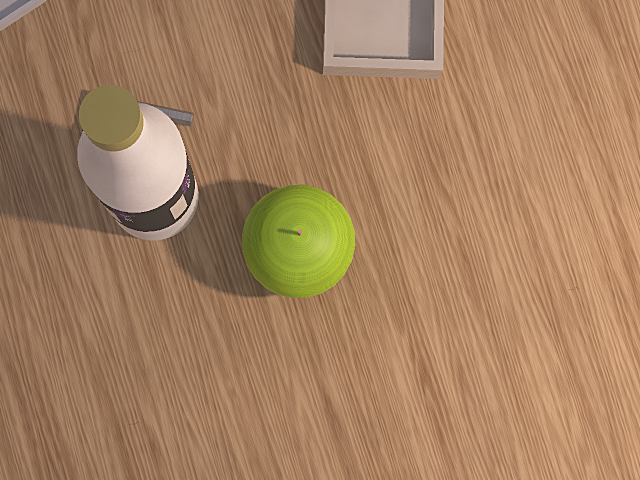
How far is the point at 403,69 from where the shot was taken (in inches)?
33.51

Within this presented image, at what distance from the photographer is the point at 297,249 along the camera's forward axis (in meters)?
0.785

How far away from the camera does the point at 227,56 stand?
2.852ft

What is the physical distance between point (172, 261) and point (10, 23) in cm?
19.8

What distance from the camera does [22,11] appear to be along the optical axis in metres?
0.860

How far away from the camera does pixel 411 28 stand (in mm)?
873

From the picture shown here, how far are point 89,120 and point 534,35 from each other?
1.227ft

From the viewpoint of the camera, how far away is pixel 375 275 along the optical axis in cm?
85.2

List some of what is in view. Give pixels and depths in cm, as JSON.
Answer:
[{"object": "bottle", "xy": [136, 164], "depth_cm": 67.7}]

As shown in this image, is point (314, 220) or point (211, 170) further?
point (211, 170)

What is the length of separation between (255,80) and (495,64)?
0.165 m

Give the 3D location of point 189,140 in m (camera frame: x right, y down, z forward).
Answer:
(-0.088, -0.067, 0.860)

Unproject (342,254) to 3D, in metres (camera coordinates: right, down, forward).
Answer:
(0.014, 0.009, 0.797)

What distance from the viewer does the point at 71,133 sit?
85.8cm

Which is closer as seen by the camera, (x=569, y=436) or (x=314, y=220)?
(x=314, y=220)

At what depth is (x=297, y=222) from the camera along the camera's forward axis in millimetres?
787

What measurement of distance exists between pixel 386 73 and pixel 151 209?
0.213 metres
